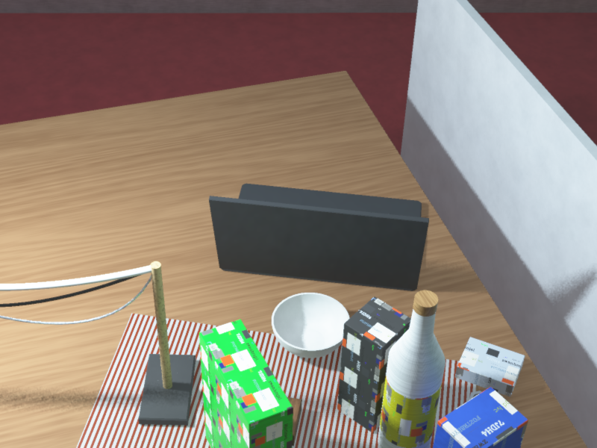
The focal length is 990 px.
(1) Give me the depth of the bowl at (310, 324). I need it in metres.
Solution: 1.60
(2) What is the depth value of the bottle at (413, 381), in metres?
Solution: 1.29
(3) The box at (241, 393) closer than point (117, 39)? (Y/N)
Solution: Y
(4) Which object lies further away from the lens, point (407, 143) or point (361, 269)?
Solution: point (407, 143)
